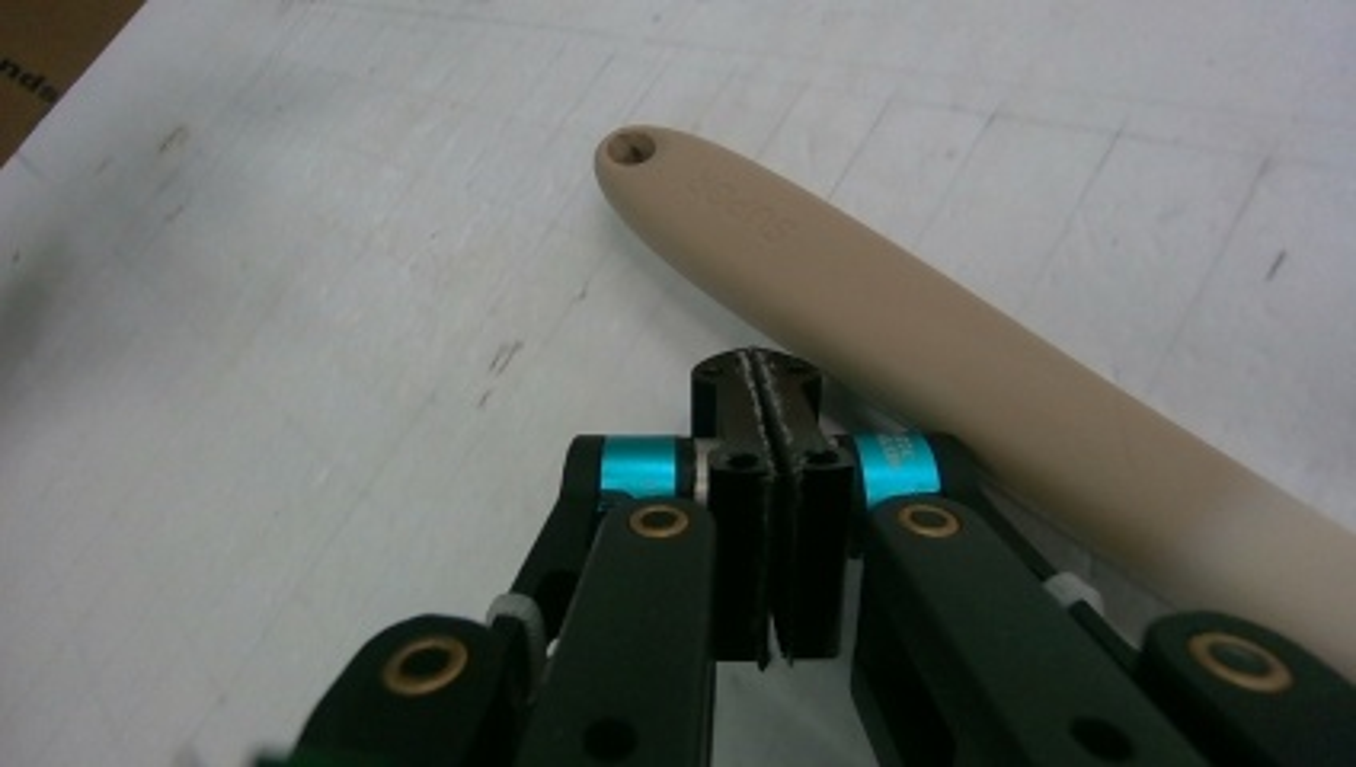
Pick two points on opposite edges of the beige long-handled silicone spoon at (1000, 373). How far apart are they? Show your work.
Physical size ≈ 1.5 cm
Opposite edges: (962, 435), (1027, 332)
Size in pixels = √((1027 − 962)² + (435 − 332)²) = 122 px
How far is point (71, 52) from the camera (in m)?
1.392
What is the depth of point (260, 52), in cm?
27.9
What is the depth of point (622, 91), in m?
0.167
